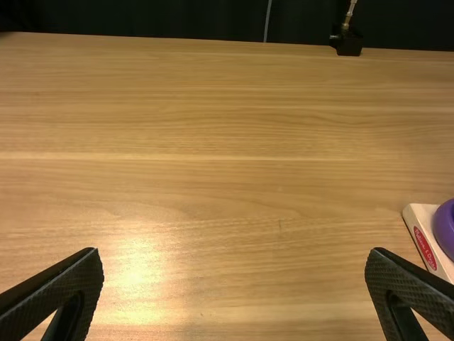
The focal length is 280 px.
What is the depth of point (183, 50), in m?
0.52
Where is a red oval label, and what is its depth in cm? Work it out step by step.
Position in the image: (426, 251)
Edges: (413, 226), (435, 270)
Apparent size = √((435 - 413)² + (270 - 226)²) = 49 px
Real size ≈ 3.9 cm
Depth = focal length × real size / apparent size = 280 × 3.9 / 49 = 22.3 cm
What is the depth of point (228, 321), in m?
0.19
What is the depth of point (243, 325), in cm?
18.9
